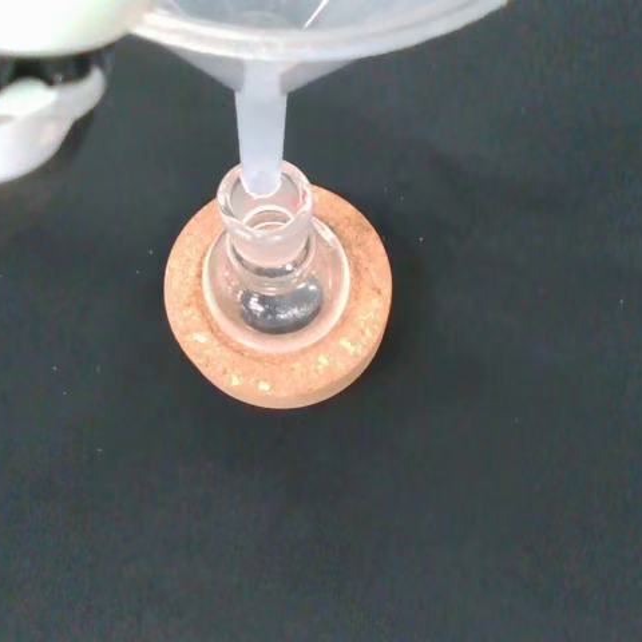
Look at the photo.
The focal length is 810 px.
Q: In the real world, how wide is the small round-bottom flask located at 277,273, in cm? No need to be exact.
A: I'd put it at 5 cm.
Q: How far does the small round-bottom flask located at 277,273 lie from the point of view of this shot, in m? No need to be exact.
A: About 0.25 m.
